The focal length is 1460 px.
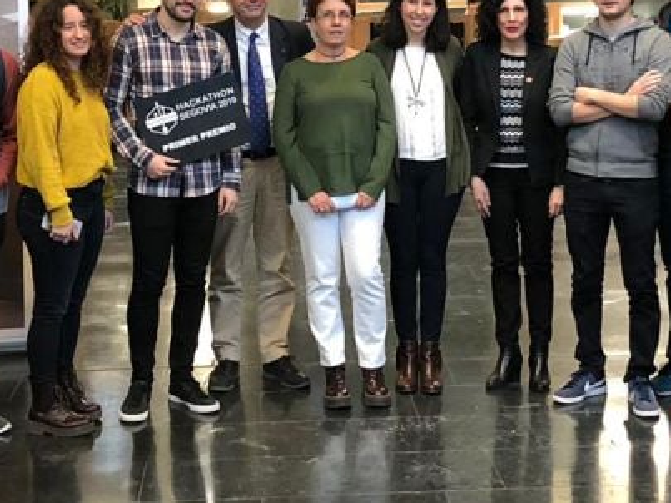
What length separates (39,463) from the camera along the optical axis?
533 cm

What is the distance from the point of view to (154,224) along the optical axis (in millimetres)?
5582

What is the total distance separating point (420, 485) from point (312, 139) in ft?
4.72

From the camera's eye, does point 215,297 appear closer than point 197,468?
No

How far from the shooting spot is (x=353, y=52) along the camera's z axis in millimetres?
5795

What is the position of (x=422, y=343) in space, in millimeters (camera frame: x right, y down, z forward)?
(363, 385, 6128)

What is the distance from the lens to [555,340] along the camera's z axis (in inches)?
283

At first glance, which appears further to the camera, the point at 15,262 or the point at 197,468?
the point at 15,262

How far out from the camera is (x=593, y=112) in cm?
547

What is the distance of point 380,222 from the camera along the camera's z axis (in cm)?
582

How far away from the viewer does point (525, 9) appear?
576 cm

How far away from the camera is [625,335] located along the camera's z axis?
720 cm

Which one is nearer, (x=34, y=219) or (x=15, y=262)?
(x=34, y=219)

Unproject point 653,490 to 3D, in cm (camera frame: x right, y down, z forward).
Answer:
(106, 80, 489)

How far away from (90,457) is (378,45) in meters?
1.93

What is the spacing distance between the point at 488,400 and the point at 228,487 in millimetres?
1437

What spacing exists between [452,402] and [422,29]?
1.53m

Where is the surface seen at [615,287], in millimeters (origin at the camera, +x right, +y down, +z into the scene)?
(1615, 206, 8411)

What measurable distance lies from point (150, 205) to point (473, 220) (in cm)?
631

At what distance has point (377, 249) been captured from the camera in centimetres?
570

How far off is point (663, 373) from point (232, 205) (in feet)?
6.25
